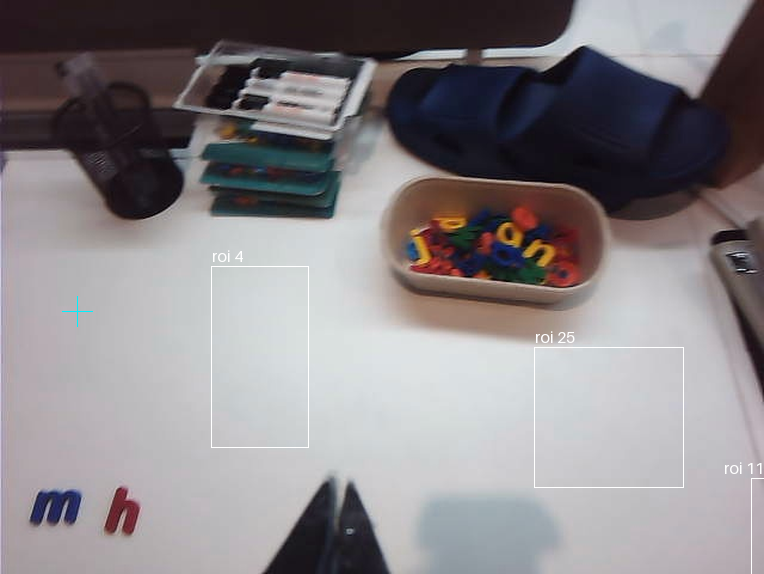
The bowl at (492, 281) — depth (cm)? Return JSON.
{"result_cm": 43.7}

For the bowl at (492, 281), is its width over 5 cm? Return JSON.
{"result": true}

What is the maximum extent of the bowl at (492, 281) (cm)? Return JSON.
{"result_cm": 18.7}

